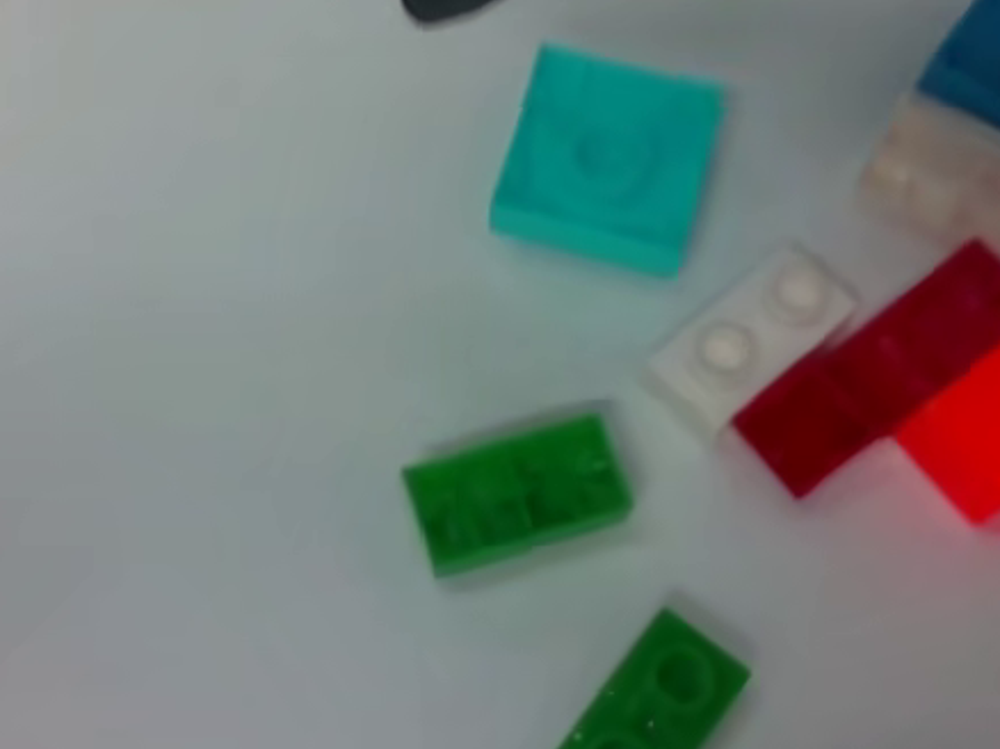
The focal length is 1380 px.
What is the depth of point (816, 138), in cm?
23.6
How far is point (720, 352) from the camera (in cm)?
21.9
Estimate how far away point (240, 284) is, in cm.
23.1
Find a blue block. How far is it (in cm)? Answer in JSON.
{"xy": [610, 151], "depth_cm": 22.8}
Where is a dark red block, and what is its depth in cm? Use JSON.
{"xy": [850, 396], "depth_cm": 21.2}
